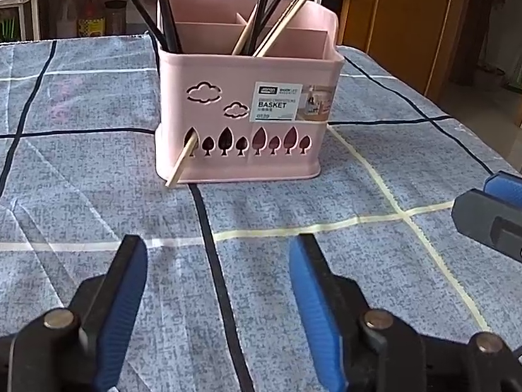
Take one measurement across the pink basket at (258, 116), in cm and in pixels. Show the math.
Physical size ≈ 13.8 cm
Edge pixels: (160, 85), (334, 95)
Size in the image = √((334 − 160)² + (95 − 85)²) = 174 px
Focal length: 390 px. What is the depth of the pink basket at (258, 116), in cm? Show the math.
Distance = focal length × physical size / size in the image = 390 × 13.8 / 174 = 30.9 cm
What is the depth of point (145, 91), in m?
0.45
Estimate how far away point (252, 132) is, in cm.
31.0
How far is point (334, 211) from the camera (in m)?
0.30
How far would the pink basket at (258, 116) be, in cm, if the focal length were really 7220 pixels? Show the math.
Distance = focal length × physical size / size in the image = 7220 × 13.8 / 174 = 572.6 cm
